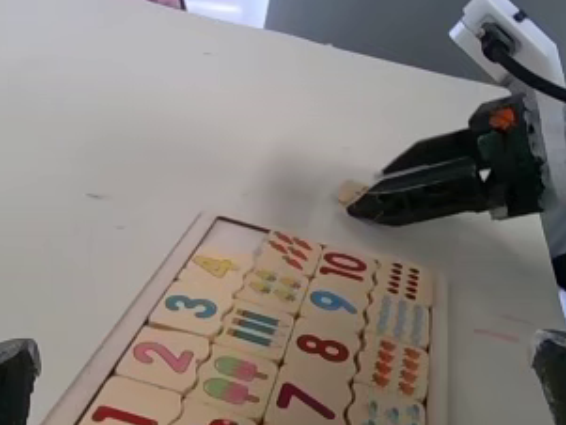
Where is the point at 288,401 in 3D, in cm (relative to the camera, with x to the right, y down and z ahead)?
(0.2, 6.9, 26.7)

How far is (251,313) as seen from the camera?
314mm

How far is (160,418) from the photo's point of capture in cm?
24.4

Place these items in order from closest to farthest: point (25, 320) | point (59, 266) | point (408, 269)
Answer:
point (25, 320)
point (59, 266)
point (408, 269)

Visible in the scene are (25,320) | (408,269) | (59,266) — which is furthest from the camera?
(408,269)

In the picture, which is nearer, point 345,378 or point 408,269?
point 345,378

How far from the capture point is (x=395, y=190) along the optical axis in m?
0.420

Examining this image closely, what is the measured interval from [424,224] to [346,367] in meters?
0.173

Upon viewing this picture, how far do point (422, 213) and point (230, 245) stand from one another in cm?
11.8

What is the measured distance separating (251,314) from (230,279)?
1.04 inches

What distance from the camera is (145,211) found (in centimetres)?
38.5

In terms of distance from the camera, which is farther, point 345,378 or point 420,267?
point 420,267

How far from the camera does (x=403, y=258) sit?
403mm

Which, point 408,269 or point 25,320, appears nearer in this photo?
point 25,320

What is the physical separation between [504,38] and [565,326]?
151mm

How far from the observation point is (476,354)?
13.12 inches

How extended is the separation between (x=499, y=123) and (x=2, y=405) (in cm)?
36.7

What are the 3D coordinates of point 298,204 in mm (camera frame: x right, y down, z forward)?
(8, -5, 437)

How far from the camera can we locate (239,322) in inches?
12.07

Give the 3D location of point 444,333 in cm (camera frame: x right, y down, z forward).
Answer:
(7.3, 5.5, 33.7)

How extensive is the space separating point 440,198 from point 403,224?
30 mm

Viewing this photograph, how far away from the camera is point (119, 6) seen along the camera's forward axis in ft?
2.558

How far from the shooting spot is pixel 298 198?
0.443 metres
